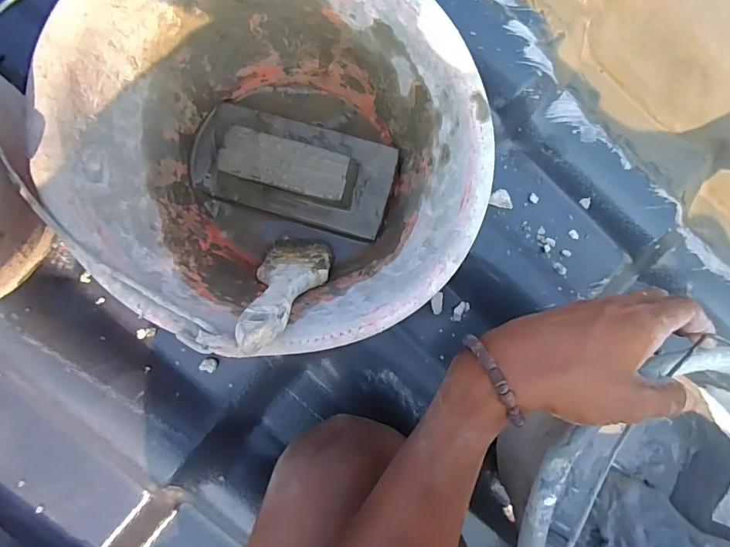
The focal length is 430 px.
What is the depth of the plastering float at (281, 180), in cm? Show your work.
Endpoints: (195, 142), (389, 197)
True size ≈ 16.2 cm
Apparent size = √((389 - 195)² + (197 - 142)²) = 202 px
Depth = focal length × true size / apparent size = 430 × 16.2 / 202 = 34.5 cm
